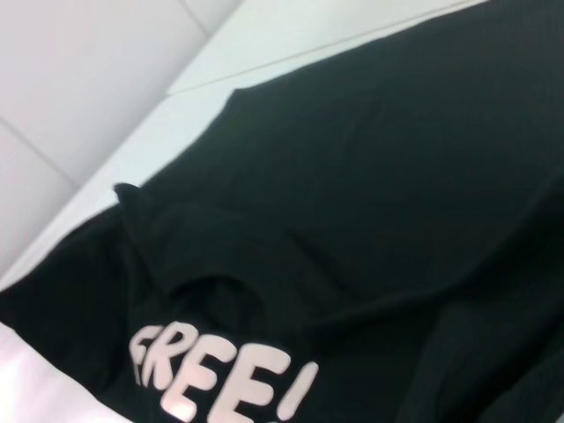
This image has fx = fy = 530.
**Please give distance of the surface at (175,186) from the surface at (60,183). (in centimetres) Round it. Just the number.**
40

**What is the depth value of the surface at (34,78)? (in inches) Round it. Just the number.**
34

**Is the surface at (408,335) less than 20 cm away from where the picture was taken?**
No

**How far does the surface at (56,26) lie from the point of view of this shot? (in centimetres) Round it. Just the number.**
88

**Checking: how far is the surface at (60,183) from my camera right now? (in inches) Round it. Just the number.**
36

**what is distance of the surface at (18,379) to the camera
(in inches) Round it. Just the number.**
20

